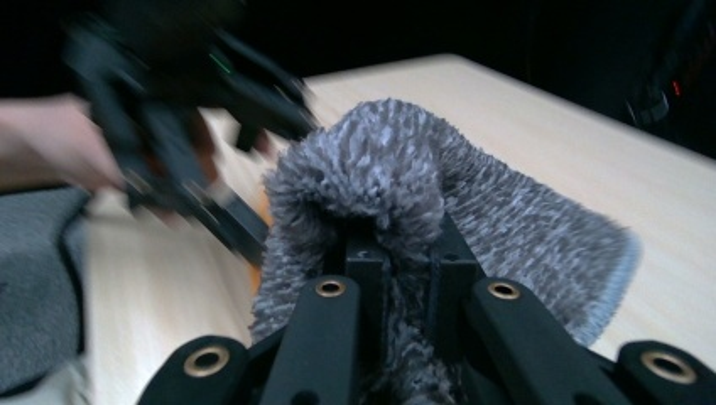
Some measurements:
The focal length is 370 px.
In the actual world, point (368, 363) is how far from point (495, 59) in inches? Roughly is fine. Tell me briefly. Best guess: 63 inches.
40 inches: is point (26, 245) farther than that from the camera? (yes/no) Yes.
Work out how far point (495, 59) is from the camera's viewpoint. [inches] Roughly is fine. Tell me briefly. About 57 inches.
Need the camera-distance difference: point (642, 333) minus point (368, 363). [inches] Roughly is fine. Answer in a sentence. My estimate is 6 inches.
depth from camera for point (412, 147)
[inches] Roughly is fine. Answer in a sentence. It's about 3 inches away.
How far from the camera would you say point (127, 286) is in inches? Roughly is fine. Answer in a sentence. I'd estimate 10 inches.
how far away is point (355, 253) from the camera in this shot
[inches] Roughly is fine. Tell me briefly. Depth: 3 inches.
